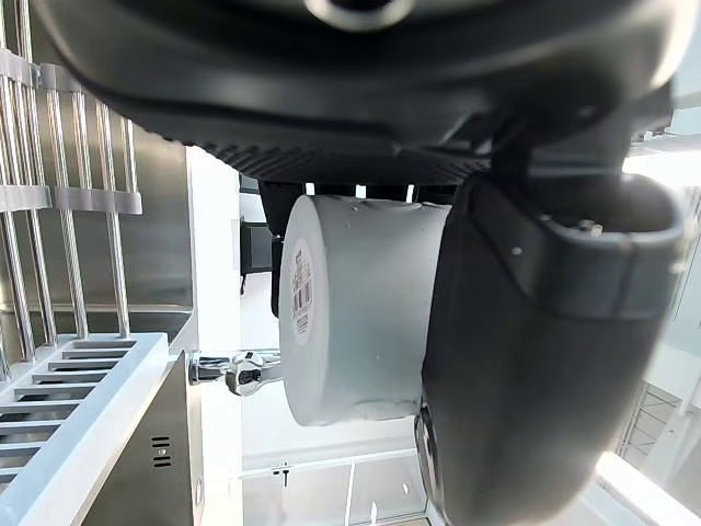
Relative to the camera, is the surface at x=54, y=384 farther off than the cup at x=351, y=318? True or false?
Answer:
True
